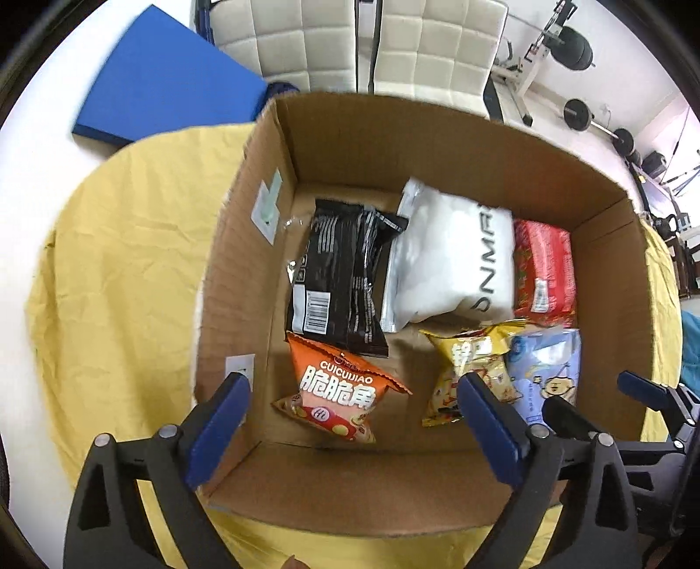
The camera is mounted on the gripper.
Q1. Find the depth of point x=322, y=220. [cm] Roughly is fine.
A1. That's 20 cm.

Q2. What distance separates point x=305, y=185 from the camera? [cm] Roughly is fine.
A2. 23 cm, roughly.

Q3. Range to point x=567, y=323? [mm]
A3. Close to 206 mm.

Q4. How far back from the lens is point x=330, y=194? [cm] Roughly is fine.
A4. About 23 cm.

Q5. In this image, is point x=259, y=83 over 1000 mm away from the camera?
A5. no

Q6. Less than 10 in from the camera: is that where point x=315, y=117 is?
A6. yes

